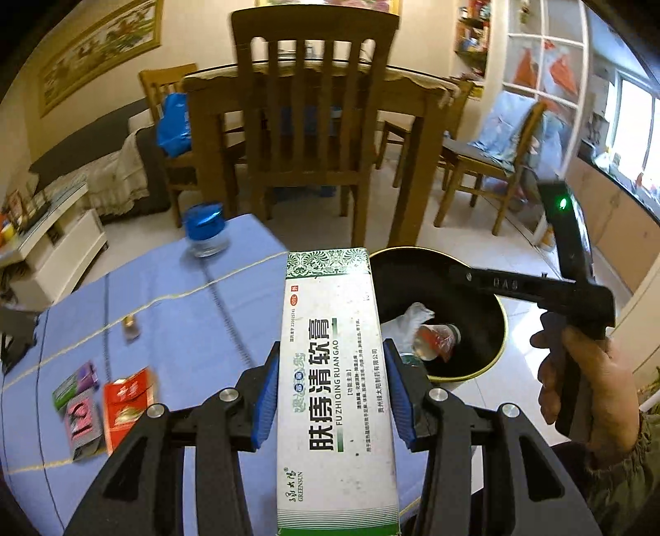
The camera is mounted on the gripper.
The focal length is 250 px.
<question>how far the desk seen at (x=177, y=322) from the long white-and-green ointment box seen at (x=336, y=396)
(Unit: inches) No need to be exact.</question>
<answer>9 in</answer>
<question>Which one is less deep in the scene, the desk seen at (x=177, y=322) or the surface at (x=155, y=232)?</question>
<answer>The desk seen at (x=177, y=322)</answer>
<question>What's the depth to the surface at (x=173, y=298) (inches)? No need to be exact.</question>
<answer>11 in</answer>
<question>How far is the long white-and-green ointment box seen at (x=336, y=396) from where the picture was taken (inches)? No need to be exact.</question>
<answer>4 in</answer>
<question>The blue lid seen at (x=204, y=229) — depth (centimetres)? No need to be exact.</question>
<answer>30 cm</answer>
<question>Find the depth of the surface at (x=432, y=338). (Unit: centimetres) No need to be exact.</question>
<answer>40 cm</answer>
